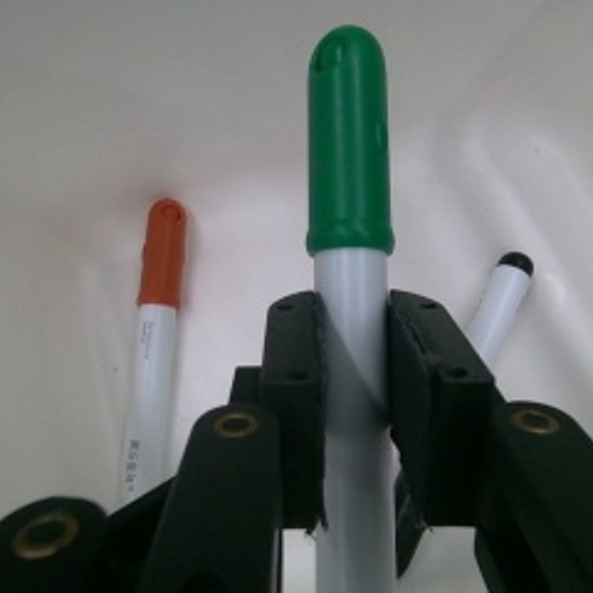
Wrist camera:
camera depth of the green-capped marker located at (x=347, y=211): 10 cm
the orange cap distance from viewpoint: 22 cm
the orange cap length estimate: 4 cm
